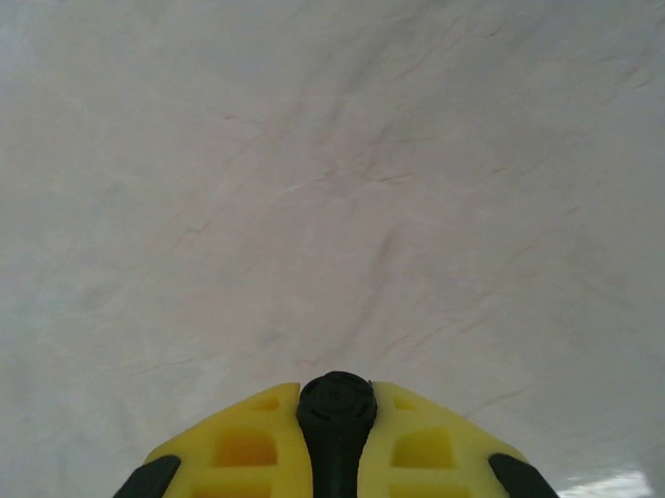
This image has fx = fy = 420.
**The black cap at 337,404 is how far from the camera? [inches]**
3.1 in

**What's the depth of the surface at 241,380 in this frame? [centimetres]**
19.8 cm

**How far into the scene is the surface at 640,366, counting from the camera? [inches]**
5.1 in

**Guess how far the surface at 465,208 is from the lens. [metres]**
0.142 m

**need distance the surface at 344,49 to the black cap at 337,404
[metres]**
0.123 m

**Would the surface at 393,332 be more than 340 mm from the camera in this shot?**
no

